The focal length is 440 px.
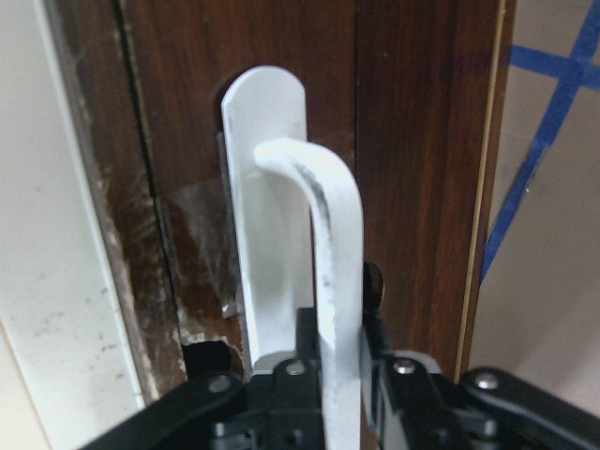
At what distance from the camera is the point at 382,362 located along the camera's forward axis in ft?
0.386

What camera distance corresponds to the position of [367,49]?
157mm

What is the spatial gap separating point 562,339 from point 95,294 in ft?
0.800

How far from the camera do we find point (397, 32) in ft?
0.544

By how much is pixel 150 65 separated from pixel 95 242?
1.89 inches

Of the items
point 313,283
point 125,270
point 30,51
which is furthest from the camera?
point 313,283

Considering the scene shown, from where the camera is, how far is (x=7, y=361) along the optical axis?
0.111 metres

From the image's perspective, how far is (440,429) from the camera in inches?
3.15

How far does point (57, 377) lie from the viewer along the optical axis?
0.121 metres

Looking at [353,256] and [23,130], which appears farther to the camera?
[353,256]

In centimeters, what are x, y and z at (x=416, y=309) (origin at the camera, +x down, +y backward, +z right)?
(4.6, -23.3, 5.8)

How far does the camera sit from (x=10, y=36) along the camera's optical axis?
9.2cm

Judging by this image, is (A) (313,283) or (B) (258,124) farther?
(A) (313,283)

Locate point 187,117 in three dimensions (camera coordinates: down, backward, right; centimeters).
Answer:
(-2.9, -11.8, -3.2)

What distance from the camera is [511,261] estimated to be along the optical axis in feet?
0.837

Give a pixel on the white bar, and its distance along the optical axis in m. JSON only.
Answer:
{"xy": [335, 235], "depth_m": 0.118}

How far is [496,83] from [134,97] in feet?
0.602

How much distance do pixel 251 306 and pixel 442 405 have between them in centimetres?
7.4
